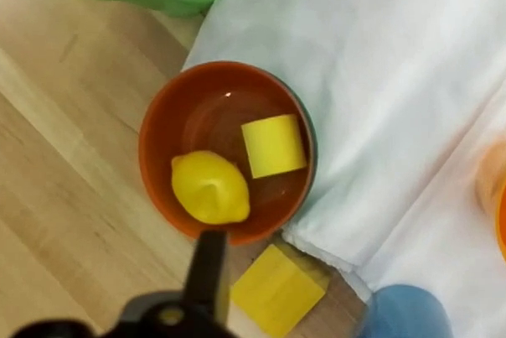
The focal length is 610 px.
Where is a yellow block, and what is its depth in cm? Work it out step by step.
Pixel: (278, 293)
Edges: (253, 261), (308, 312)
Size in the image = sqrt((308 - 253)**2 + (312 - 261)**2) = 75 px
Actual size ~ 5.1 cm
Depth = focal length * actual size / size in the image = 610 * 5.1 / 75 = 41.5 cm
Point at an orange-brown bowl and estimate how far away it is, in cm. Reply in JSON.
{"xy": [204, 117], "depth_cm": 44.6}
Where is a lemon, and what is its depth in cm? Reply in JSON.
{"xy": [209, 187], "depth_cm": 40.3}
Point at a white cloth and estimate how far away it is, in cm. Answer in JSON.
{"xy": [389, 49], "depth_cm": 42.5}
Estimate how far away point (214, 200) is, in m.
0.41
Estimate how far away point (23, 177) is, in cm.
49.3
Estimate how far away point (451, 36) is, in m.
0.42
